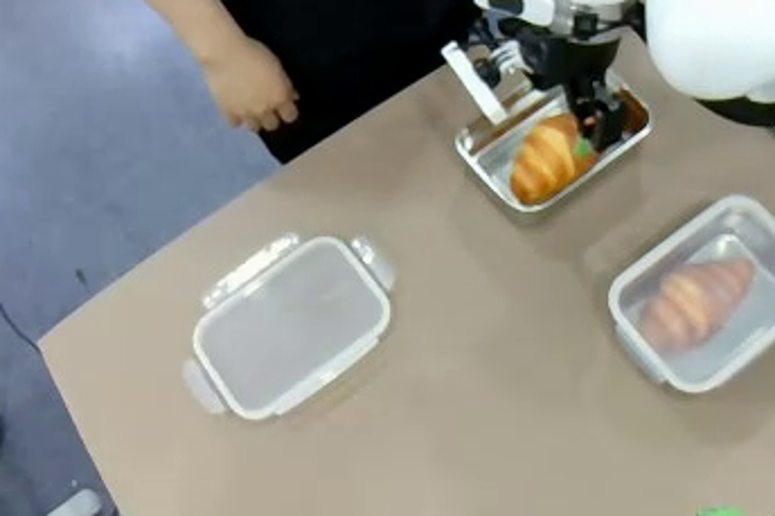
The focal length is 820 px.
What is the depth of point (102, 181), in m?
1.942
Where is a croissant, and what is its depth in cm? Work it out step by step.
Location: (704, 294)
Endpoints: (670, 273), (721, 324)
Apparent span = √((721 - 670)² + (324 - 273)²) = 72 px
Physical span ≈ 7.0 cm
Depth = focal length · physical span / apparent span = 820 · 7.0 / 72 = 79.7 cm
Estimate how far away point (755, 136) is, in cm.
85.3
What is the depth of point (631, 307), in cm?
78.8
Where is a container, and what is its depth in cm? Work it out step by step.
Location: (735, 226)
Endpoints: (667, 239), (759, 354)
Apparent span = √((759 - 667)² + (354 - 239)²) = 147 px
Physical span ≈ 13.8 cm
Depth = focal length · physical span / apparent span = 820 · 13.8 / 147 = 77.0 cm
